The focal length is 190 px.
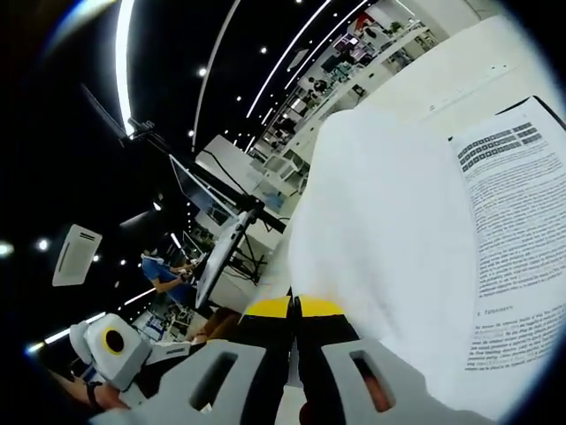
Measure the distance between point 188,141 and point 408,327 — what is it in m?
4.773

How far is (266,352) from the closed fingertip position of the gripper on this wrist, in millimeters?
68

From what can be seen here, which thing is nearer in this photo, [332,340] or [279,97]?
[332,340]

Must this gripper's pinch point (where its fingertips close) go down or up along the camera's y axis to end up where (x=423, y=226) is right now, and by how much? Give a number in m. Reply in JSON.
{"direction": "up", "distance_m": 0.052}

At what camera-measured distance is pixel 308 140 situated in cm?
251.3

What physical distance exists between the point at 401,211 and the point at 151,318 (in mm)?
7197

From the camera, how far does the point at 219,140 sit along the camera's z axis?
4619mm

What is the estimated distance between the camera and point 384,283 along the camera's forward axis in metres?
0.164

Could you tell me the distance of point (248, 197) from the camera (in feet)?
2.003

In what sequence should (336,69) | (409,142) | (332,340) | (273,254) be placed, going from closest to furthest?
(332,340), (409,142), (273,254), (336,69)

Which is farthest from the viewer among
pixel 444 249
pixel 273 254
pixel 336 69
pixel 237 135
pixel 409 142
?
pixel 237 135

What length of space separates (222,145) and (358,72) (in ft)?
12.514

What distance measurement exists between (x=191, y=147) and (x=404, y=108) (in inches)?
179.74

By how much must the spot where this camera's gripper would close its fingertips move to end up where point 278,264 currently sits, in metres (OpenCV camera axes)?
(-0.032, 0.054, 0.321)

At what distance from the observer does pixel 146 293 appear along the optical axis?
4443 millimetres

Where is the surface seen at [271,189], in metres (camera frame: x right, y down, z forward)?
(-0.439, -0.635, 4.374)

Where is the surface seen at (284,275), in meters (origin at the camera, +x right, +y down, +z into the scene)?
(-0.011, 0.124, 0.380)

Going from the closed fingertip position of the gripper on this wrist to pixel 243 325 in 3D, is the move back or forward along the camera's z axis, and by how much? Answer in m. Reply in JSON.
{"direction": "back", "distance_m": 0.049}

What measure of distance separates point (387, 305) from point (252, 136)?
5.905 m

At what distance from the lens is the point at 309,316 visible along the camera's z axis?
3.46 inches

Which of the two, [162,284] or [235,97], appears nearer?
[162,284]

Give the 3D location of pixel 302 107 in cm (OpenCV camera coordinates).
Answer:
(41.3, -341.3, 513.6)

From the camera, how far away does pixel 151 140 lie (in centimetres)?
48.4

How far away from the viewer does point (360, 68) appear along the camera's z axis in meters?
2.149

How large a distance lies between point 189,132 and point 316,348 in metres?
4.583

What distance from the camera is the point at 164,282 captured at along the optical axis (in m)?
1.531

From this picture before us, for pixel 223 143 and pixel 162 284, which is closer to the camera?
pixel 162 284
